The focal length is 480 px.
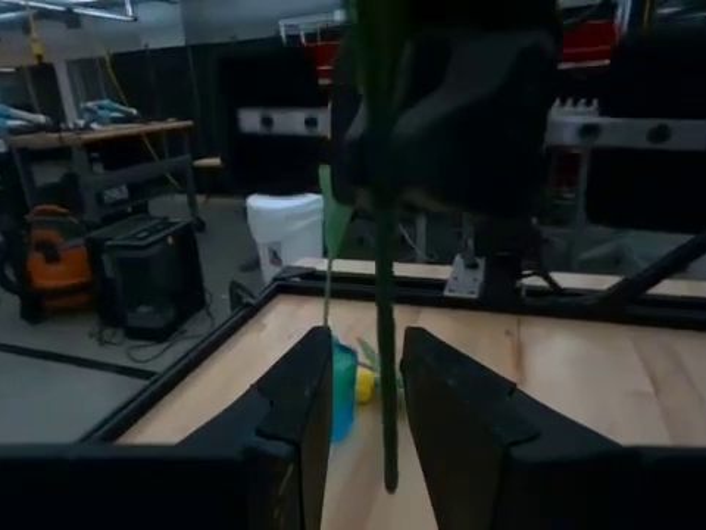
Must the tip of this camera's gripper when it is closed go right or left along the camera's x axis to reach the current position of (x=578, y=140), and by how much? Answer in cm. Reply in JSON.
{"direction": "right", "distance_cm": 7.2}

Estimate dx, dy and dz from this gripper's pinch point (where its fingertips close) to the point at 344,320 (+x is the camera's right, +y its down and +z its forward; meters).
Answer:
(-0.018, 0.063, 0.606)

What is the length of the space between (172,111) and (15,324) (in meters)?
2.513

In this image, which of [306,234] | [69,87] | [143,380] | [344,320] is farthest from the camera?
[69,87]

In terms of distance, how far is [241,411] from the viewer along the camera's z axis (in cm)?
6.6

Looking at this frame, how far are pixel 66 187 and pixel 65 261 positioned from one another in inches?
38.41

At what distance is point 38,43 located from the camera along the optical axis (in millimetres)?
4658

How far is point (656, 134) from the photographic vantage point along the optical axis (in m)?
0.158

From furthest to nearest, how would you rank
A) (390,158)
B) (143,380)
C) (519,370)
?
(143,380) > (519,370) > (390,158)

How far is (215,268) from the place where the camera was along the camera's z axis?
3.326 metres

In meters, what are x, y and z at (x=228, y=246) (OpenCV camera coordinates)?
(-0.993, -0.147, 3.767)

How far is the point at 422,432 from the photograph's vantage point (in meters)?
0.090

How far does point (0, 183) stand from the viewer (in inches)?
130.58

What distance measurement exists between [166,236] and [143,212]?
1560 mm

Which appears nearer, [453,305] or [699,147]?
[699,147]

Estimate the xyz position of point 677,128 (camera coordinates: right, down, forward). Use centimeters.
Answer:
(10.3, -4.3, 15.6)

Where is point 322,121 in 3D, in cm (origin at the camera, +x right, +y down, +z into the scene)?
(-1.3, -6.1, 20.2)

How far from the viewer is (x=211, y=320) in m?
2.602

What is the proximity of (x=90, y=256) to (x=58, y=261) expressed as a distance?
311 mm

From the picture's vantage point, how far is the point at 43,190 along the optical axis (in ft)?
10.962

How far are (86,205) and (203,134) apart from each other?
3.935 feet

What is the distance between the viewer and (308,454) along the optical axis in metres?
0.066

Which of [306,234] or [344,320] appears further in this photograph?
[306,234]

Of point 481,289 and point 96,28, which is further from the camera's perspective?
point 96,28

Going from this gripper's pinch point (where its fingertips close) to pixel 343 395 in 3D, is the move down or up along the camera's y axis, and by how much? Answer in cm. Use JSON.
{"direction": "down", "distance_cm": 10.7}

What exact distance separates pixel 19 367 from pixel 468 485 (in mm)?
2719

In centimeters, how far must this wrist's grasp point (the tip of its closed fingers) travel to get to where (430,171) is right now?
4.9
